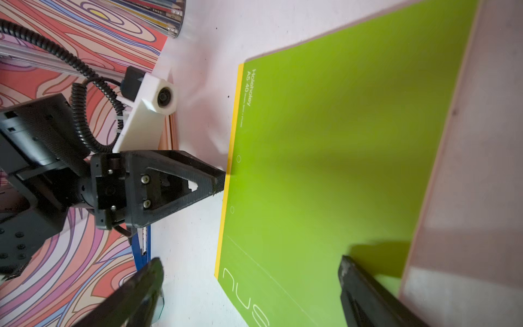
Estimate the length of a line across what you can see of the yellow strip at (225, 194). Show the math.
Actual span ≈ 22.6 cm
Opposite edges: (216, 278), (241, 64)
Apparent span = sqrt((241 - 216)^2 + (278 - 64)^2) = 215 px
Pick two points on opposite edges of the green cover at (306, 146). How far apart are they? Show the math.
Actual span ≈ 15.2 cm
Opposite edges: (233, 127), (428, 180)
Apparent span = sqrt((428 - 233)^2 + (180 - 127)^2) = 202 px
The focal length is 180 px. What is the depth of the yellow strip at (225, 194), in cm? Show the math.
Depth = focal length * actual span / apparent span = 180 * 22.6 / 215 = 18.9 cm
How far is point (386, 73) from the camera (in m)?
0.087
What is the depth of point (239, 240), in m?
0.179
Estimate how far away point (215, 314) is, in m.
0.221
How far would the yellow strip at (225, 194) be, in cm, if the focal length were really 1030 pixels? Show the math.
Depth = focal length * actual span / apparent span = 1030 * 22.6 / 215 = 108.3 cm
